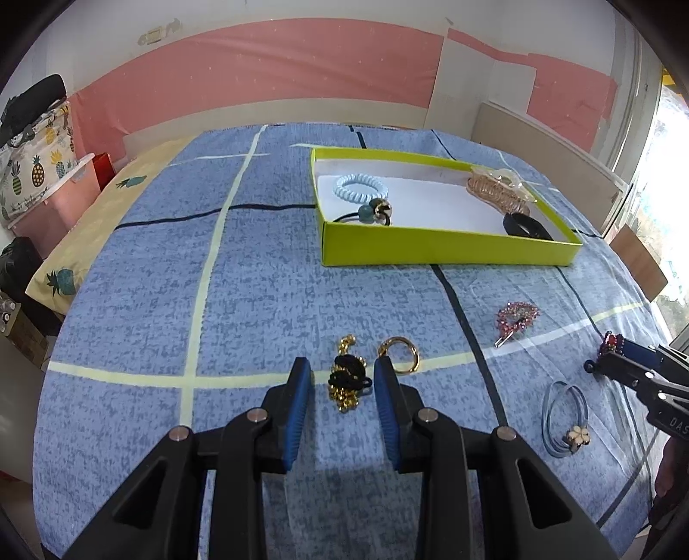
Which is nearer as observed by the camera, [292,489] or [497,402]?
[292,489]

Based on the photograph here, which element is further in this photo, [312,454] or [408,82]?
[408,82]

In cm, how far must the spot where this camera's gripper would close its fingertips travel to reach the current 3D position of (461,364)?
6.8

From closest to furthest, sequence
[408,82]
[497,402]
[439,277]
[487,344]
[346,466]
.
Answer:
[346,466], [497,402], [487,344], [439,277], [408,82]

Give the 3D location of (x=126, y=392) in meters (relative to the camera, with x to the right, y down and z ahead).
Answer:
(-0.118, 0.053, 0.103)

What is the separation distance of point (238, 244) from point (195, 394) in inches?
4.45

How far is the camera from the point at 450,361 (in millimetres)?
136

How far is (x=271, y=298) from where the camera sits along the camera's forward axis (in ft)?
0.51

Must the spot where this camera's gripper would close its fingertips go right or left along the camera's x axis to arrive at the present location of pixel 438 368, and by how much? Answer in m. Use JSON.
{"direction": "right", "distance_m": 0.053}

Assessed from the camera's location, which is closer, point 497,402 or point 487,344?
point 497,402

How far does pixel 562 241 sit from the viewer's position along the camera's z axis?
221 mm

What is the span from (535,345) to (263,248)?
0.678ft

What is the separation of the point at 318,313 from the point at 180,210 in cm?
18.2

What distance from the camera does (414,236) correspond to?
16.2 cm

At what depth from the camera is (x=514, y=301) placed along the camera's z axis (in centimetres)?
17.1

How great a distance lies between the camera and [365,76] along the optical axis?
96.4cm

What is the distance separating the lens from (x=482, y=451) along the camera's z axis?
6.3cm

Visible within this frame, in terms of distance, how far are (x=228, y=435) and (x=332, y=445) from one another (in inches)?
2.17

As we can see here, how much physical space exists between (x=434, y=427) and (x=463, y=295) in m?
0.12

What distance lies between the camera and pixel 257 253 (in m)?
0.18

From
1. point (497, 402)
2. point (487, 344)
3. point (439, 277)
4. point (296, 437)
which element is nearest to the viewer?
point (296, 437)

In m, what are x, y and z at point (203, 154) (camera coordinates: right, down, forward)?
(-0.202, -0.208, 0.311)

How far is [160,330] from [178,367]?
0.03 m

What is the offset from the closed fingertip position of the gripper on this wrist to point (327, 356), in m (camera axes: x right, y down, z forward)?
(-0.007, -0.003, 0.003)

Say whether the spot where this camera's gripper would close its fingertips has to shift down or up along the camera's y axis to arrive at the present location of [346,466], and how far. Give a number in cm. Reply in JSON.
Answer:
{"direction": "down", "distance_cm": 4.0}

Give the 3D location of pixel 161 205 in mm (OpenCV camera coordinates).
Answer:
(-187, -94, 219)

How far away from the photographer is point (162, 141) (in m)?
1.04
